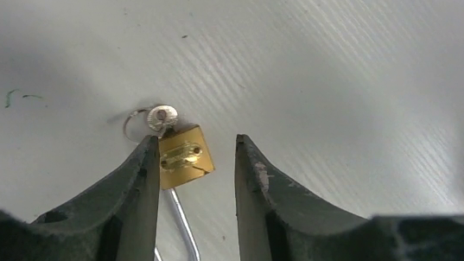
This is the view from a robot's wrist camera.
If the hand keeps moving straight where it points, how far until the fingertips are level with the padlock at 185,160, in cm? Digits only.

1.7

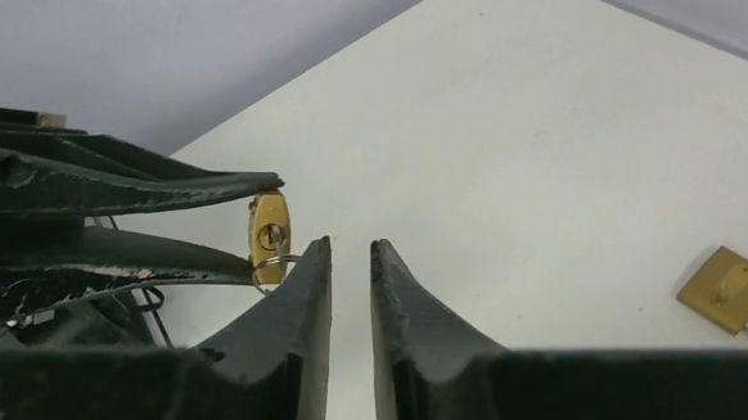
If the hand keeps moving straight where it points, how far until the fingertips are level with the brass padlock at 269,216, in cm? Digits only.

2.6

